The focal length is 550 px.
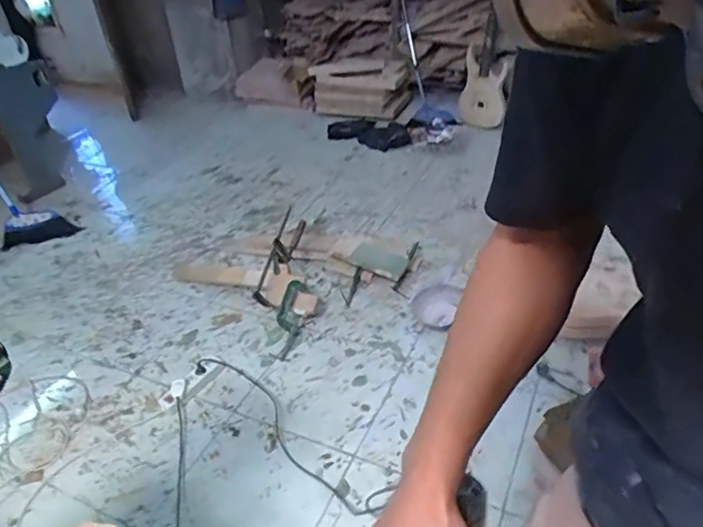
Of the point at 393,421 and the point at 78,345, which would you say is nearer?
the point at 393,421

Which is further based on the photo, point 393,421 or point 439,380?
point 393,421

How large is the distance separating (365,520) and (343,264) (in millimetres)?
947

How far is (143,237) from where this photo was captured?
7.607 ft

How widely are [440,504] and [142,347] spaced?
1583 mm

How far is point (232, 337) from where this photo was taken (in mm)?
1815

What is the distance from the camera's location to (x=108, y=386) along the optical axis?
5.426 ft

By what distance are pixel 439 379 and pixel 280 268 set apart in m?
1.456

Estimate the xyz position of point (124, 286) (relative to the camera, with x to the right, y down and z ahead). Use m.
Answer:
(-0.852, 0.087, 2.062)

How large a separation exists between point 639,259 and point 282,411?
1395 millimetres

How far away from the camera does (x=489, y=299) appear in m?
0.441

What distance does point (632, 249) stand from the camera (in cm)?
30.1

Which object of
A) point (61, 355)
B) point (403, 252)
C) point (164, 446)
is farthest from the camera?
point (403, 252)

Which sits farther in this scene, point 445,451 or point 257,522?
point 257,522

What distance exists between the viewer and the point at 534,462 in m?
1.312

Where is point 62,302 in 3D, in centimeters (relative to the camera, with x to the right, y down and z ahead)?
(-101.2, 13.7, 192.3)

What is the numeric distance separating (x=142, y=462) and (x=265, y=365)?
442 millimetres

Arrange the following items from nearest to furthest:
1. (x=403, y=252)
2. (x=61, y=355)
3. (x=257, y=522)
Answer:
(x=257, y=522), (x=61, y=355), (x=403, y=252)

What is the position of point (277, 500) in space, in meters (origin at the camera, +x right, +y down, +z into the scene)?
(-0.184, 0.584, 1.356)

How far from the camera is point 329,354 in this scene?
174.1 centimetres

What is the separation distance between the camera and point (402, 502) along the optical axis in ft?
1.364

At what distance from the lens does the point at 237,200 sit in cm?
263.0

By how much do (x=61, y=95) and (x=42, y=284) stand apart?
0.826 meters
